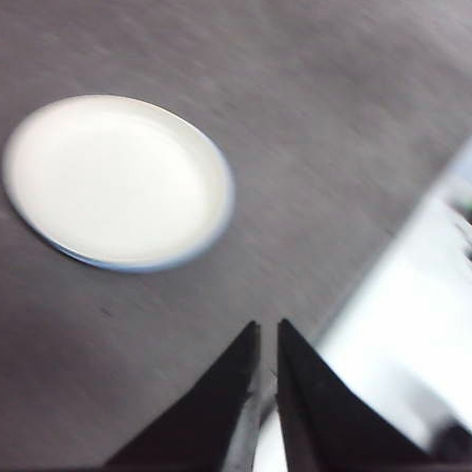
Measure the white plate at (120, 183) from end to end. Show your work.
Actual size ≈ 23.6 cm
Endpoints: (6, 145), (227, 219)
Size in the image = √((227 - 6)² + (219 - 145)²) = 233 px
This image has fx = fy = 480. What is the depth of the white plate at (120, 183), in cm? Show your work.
Distance = focal length · actual size / size in the image = 480 · 23.6 / 233 = 48.6 cm
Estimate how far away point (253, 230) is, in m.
0.51
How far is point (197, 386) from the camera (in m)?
0.09
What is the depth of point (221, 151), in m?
0.55
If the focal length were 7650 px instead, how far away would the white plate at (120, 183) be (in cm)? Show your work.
Distance = focal length · actual size / size in the image = 7650 · 23.6 / 233 = 774.8 cm
